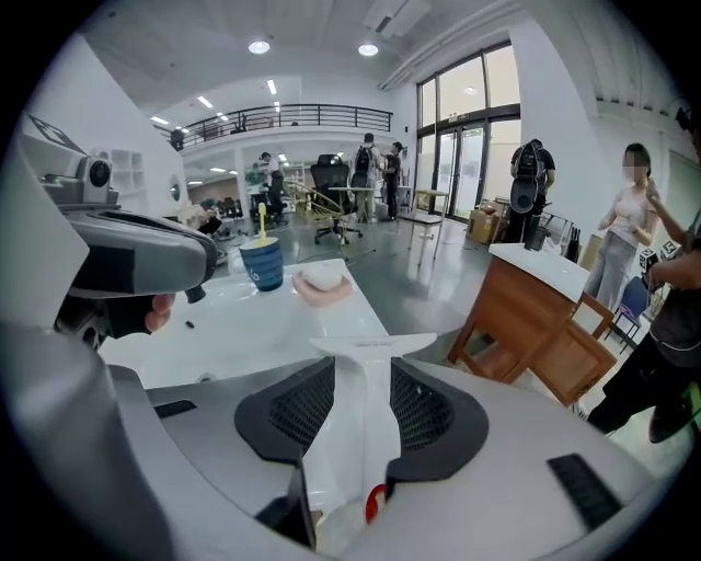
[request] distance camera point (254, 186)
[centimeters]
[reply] About 361.1 cm
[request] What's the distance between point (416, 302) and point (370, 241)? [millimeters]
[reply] About 1243 mm
